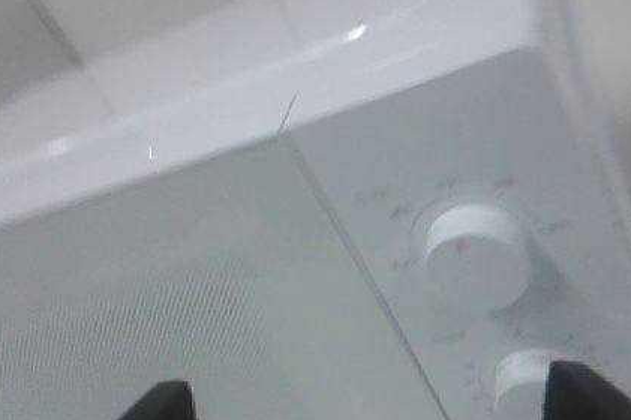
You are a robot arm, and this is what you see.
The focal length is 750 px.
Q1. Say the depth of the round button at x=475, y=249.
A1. 9.9 inches

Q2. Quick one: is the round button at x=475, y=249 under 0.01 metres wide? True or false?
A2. false

